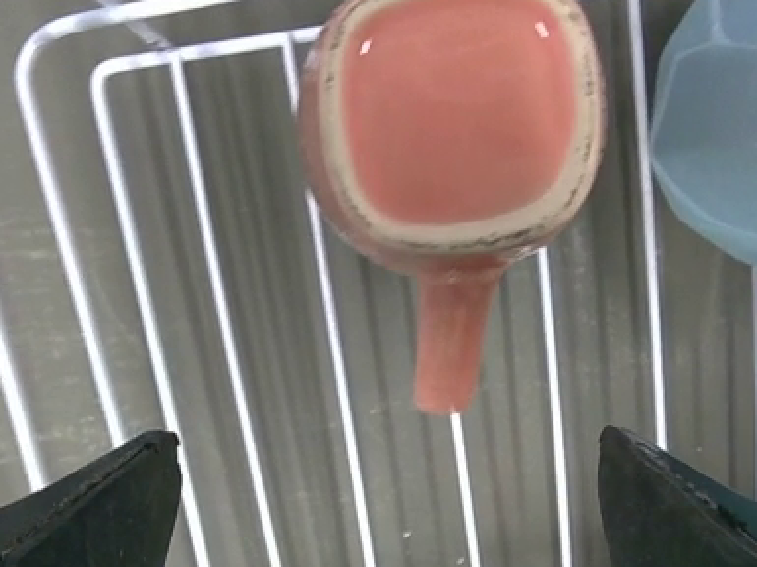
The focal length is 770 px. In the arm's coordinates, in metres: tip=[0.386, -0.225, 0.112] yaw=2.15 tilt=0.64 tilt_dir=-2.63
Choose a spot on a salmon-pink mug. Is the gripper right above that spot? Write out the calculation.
Salmon-pink mug: pixel (455, 93)
Going straight down, the gripper lands at: (373, 345)
Gap right in the picture: about 0.011 m
Gap up in the picture: about 0.064 m
Picture right, in the arm's axes = (cos(yaw), sin(yaw)) = (cos(2.15), sin(2.15)) = (-0.547, 0.837)
Picture up, in the arm's axes = (-sin(yaw), cos(yaw)) = (-0.837, -0.547)
Move = gap right * picture right + gap up * picture up = 0.011 * (-0.547, 0.837) + 0.064 * (-0.837, -0.547) = (-0.060, -0.026) m
Target = tip + move = (0.386, -0.225) + (-0.060, -0.026) = (0.326, -0.251) m
Distance to move = sqrt((-0.060)^2 + (-0.026)^2) = 0.065 m
Lined up (within 0.02 m)? 0.065 >= 0.02, so no
